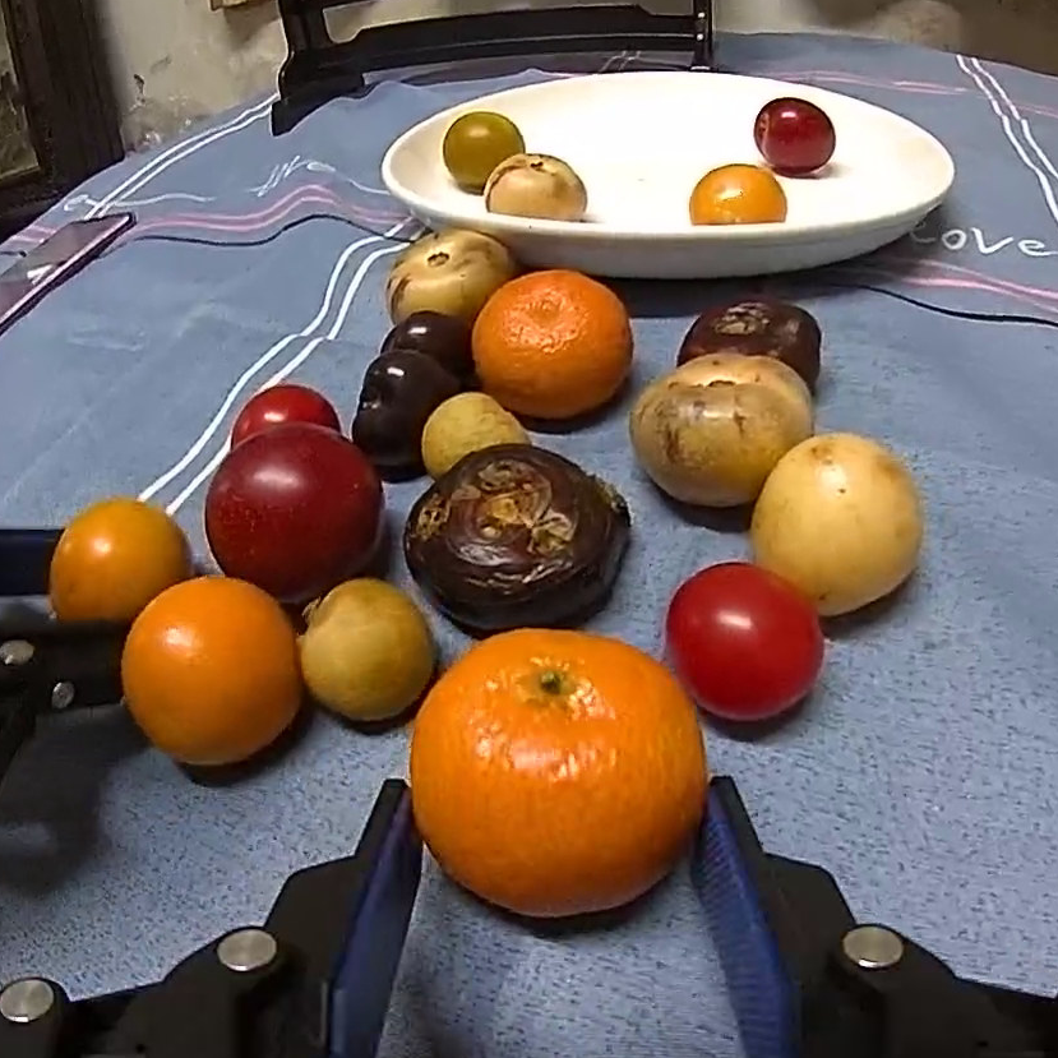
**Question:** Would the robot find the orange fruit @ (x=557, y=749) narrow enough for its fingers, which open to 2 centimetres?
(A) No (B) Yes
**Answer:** (A)

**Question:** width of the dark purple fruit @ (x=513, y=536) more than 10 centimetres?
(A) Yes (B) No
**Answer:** (B)

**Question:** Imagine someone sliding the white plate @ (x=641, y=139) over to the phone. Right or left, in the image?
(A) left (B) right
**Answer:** (A)

